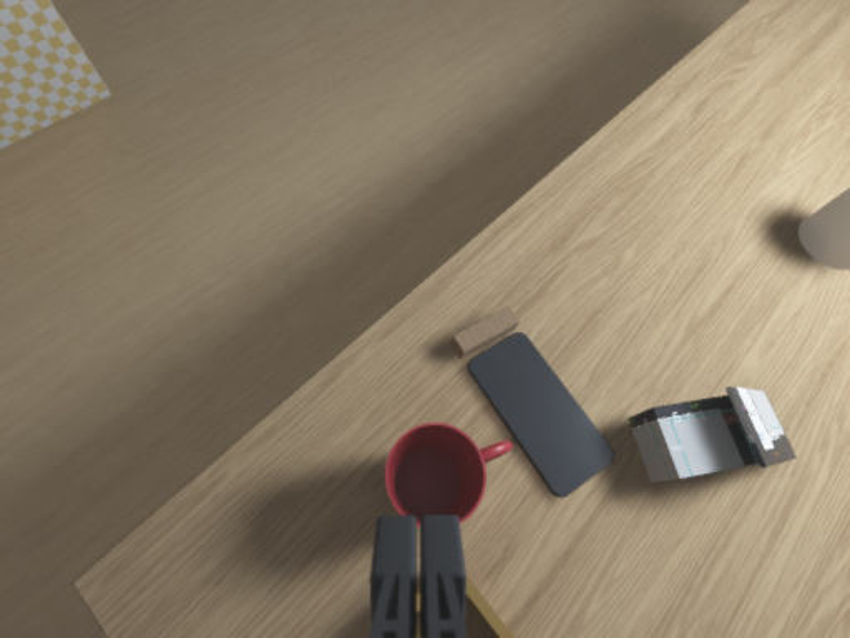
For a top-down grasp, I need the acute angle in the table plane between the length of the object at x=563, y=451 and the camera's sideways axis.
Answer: 58 degrees
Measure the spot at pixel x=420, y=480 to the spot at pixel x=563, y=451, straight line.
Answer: 14 cm
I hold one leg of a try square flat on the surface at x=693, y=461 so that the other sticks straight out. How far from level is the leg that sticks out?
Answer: 90 degrees
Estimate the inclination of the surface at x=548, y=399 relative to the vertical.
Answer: 90 degrees
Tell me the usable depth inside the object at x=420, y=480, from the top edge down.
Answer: 9 cm
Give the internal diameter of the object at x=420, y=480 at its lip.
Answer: 7 cm
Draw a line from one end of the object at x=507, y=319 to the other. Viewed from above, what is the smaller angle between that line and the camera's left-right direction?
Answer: 31 degrees
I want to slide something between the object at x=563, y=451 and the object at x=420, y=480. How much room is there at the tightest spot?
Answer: 4 cm
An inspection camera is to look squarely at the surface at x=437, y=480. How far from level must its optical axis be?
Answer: 90 degrees
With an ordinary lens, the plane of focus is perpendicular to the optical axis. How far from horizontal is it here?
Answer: 25 degrees
